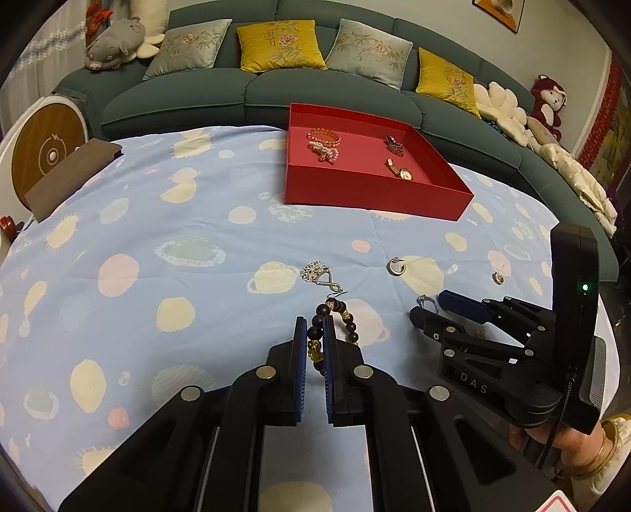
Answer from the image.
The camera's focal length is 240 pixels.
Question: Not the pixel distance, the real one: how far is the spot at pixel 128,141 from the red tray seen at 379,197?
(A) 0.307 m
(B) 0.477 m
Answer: B

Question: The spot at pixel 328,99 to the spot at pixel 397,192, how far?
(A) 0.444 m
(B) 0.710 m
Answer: B

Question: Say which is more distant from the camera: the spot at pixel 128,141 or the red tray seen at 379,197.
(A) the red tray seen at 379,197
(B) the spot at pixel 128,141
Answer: B

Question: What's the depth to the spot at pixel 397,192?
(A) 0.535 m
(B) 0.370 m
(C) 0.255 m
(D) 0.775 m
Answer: C

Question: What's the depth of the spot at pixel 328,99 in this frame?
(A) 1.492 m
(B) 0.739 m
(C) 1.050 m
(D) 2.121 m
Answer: B

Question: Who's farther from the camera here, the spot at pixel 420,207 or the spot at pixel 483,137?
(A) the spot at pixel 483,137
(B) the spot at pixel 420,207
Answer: A

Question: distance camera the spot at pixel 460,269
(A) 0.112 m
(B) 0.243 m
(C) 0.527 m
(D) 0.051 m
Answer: B

